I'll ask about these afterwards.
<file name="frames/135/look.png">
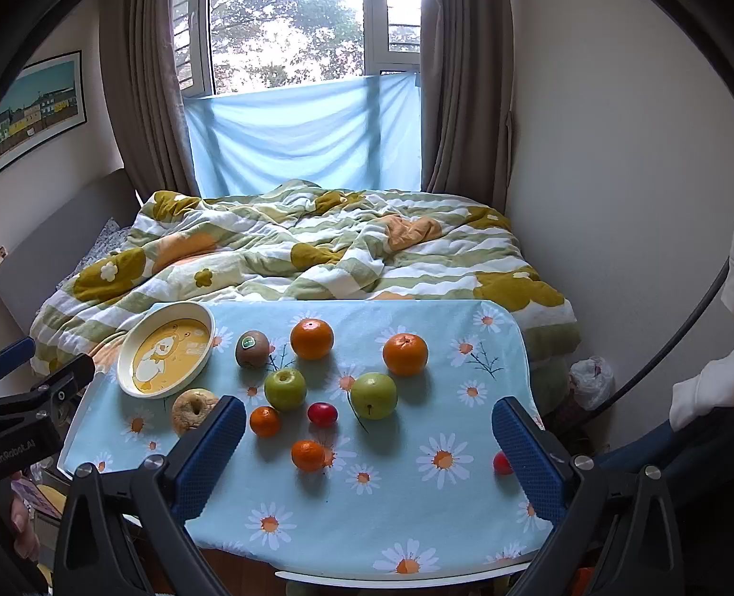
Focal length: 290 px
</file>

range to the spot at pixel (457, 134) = 120.4 centimeters
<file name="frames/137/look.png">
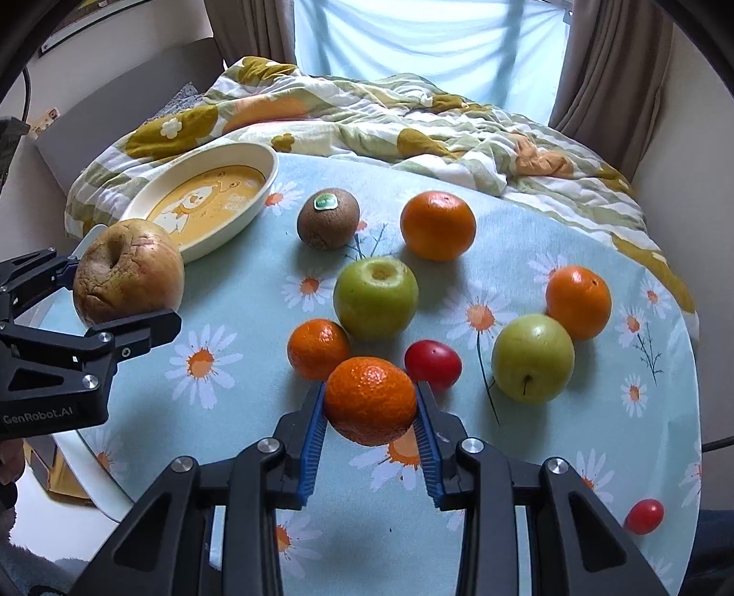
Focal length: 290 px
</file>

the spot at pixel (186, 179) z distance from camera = 30.6 centimeters
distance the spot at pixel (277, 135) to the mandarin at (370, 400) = 78.0 centimeters
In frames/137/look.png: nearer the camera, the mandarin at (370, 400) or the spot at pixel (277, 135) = the mandarin at (370, 400)
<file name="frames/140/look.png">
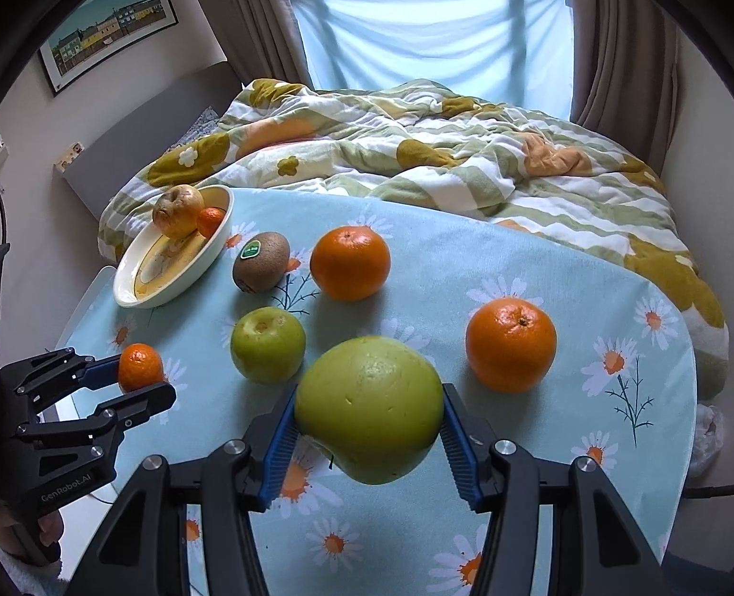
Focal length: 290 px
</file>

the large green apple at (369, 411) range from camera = 8.1 centimeters
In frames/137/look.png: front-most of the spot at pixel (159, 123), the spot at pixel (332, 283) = the spot at pixel (332, 283)
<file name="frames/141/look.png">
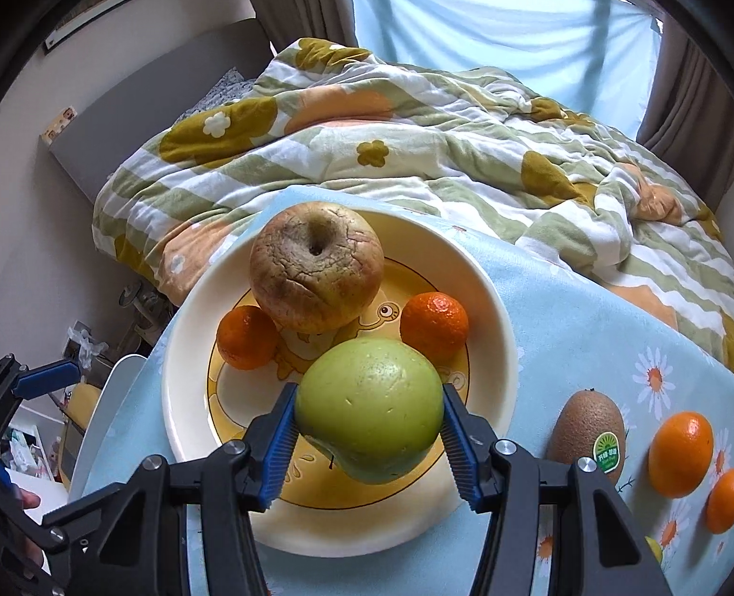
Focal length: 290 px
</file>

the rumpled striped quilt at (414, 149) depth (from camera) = 51.9 centimeters
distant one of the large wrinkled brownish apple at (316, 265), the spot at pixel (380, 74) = the spot at pixel (380, 74)
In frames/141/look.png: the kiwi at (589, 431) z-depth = 10.0 centimeters
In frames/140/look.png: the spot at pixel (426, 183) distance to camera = 47.8 centimeters
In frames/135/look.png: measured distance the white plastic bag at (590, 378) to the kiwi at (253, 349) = 83.3 centimeters
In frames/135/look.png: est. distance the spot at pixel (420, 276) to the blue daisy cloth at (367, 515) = 67.7 centimeters
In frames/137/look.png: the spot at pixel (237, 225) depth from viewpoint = 22.7 centimeters
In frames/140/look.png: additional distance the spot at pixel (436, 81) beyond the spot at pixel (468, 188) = 60.1 centimeters
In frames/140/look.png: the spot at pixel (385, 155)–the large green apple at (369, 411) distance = 68.1 centimeters
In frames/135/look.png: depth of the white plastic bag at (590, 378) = 61.7 centimeters
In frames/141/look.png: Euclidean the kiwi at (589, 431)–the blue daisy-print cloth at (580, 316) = 9.2 centimeters
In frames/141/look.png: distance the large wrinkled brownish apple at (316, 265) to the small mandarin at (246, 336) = 5.6 centimeters
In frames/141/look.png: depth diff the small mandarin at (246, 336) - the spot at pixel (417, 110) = -47.8 centimeters
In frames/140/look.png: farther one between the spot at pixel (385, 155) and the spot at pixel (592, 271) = the spot at pixel (385, 155)
